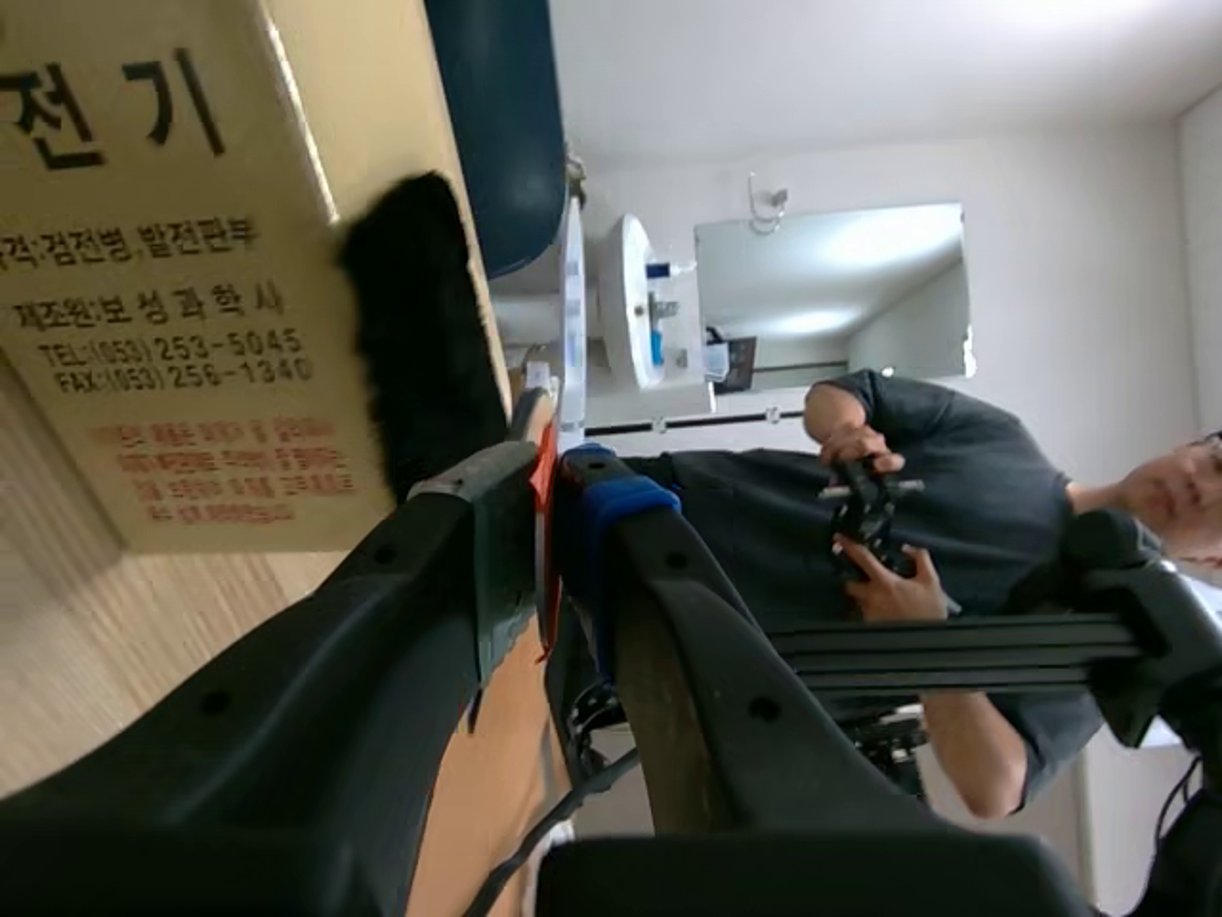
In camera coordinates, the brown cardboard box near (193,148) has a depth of 6.1 inches.
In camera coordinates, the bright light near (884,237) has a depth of 114.0 inches.
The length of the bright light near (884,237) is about 19.6 inches.
